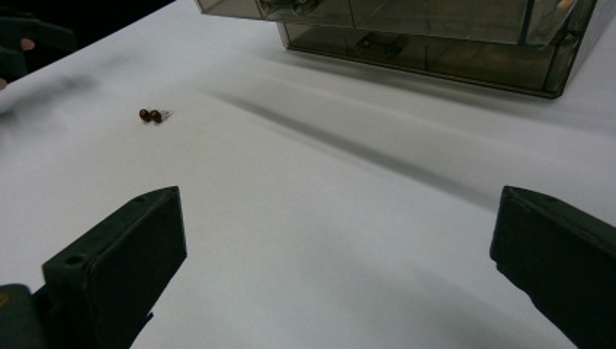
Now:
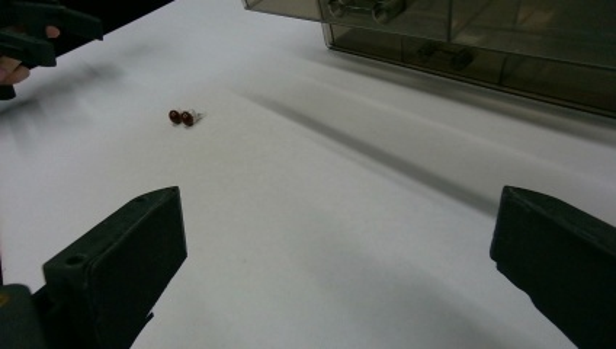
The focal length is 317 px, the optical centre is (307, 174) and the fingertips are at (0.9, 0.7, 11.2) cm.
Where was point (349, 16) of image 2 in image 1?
[276, 12]
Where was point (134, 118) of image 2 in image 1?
[108, 120]
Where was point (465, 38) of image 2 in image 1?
[373, 24]
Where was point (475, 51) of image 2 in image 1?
[403, 42]
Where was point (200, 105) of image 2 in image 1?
[168, 104]
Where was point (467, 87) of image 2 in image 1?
[401, 74]
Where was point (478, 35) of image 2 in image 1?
[388, 22]
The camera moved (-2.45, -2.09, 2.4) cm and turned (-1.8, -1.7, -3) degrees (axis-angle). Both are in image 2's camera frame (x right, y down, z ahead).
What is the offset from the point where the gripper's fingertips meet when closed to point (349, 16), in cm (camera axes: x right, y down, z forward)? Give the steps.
Match in image 1: (276, 12)
Lens distortion: small
With the camera's turn undone = (276, 12) rotated by (1.8, 1.7, 3) degrees = (294, -2)
Disparity in x = 294 - 349 = -55 px
Pixels from centre = 294 - 307 = -13 px
Depth = (focal length * move right - pixels from centre * move ahead) / disparity = (317 * (-2.45) - (-13) * 2.4) / (-55) = (-776.65 - (-31.2)) / (-55) = -745.45 / (-55) = 13.6 cm
Right of the camera = (x - centre x) * depth / focal length = (349 - 307) * 13.6 / 317 = 1.8 cm
Down from the camera = (y - centre y) * depth / focal length = (16 - 174) * 13.6 / 317 = -6.8 cm
Offset = (right, down, depth) - fingertips = (1.8, -6.8, 13.6) - (0.9, 0.7, 11.2) = (0.9, -7.5, 2.4) cm
Between the fingers? no
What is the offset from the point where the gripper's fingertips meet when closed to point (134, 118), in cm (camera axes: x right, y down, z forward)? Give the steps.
Match in image 1: (108, 120)
Lens distortion: small
With the camera's turn undone = (108, 120) rotated by (1.8, 1.7, 3) degrees = (123, 101)
Disparity in y = 101 - 118 = -17 px
Pixels from centre = 101 - 174 = -73 px
Depth = (focal length * move down - pixels from centre * move ahead) / disparity = (317 * (-2.09) - (-73) * 2.4) / (-17) = (-662.53 - (-175.2)) / (-17) = -487.33 / (-17) = 28.7 cm
Right of the camera = (x - centre x) * depth / focal length = (134 - 307) * 28.7 / 317 = -15.7 cm
Down from the camera = (y - centre y) * depth / focal length = (118 - 174) * 28.7 / 317 = -5.1 cm
Offset = (right, down, depth) - fingertips = (-15.7, -5.1, 28.7) - (0.9, 0.7, 11.2) = (-16.6, -5.8, 17.5) cm
Between the fingers? no
